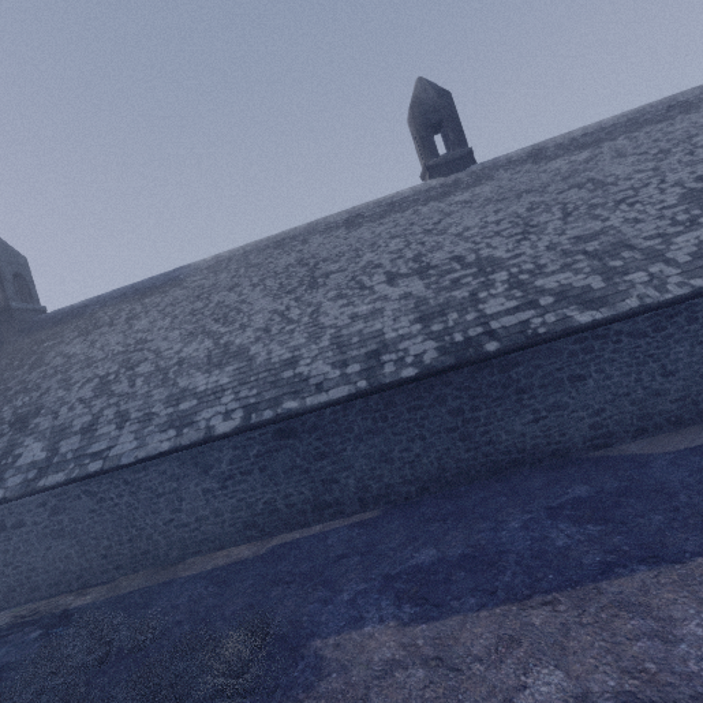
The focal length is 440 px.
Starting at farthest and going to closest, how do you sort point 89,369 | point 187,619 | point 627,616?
point 89,369 → point 187,619 → point 627,616

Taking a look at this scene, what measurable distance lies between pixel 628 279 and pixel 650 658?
27.9 feet

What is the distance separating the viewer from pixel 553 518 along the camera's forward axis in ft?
26.7

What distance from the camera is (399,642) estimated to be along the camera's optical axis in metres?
6.09

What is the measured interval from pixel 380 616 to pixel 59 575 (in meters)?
9.73

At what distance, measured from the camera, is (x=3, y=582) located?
11576 millimetres

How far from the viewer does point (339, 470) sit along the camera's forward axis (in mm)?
10873

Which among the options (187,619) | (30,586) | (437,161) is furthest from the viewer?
(437,161)

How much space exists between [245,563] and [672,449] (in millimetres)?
9474

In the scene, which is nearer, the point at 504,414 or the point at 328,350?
the point at 504,414

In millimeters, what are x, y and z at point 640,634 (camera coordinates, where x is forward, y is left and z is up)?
(5169, -3217, -3150)

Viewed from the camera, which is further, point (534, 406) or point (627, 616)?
point (534, 406)

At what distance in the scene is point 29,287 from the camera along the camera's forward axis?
18438 mm

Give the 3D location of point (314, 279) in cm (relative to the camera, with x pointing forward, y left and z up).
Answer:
(1444, 126, 243)

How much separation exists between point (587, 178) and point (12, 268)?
2246cm

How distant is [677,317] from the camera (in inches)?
404

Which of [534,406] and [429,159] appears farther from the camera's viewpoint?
[429,159]

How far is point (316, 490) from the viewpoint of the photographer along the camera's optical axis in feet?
35.9

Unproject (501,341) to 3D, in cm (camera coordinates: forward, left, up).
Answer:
(1049, -350, 24)

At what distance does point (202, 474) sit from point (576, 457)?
9.04 m

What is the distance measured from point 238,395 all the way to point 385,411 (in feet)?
13.0

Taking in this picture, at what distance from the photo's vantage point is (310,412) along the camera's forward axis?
35.1 feet

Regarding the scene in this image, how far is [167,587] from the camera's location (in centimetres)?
989
